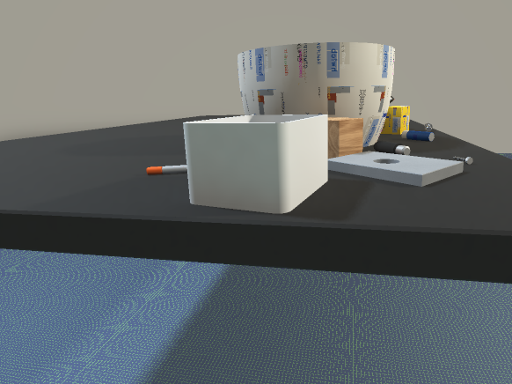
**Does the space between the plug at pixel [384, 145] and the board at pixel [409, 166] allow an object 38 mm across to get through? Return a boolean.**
False

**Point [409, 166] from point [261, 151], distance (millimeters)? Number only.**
154

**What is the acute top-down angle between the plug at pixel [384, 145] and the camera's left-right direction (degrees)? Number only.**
74

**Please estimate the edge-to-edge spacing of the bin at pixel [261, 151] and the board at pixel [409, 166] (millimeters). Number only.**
32

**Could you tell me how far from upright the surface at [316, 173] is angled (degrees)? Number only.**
0

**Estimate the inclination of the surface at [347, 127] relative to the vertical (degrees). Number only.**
0

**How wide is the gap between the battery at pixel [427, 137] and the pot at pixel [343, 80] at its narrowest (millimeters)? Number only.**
39

